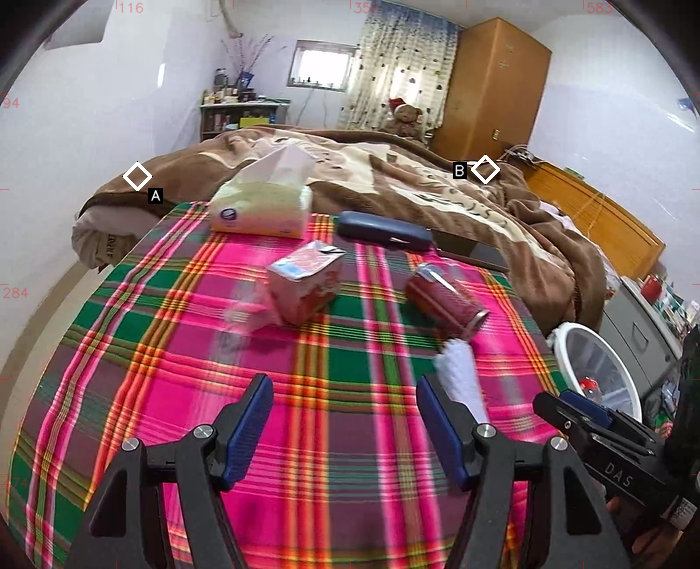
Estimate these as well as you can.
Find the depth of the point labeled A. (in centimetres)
45.0cm.
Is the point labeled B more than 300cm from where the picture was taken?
Nope.
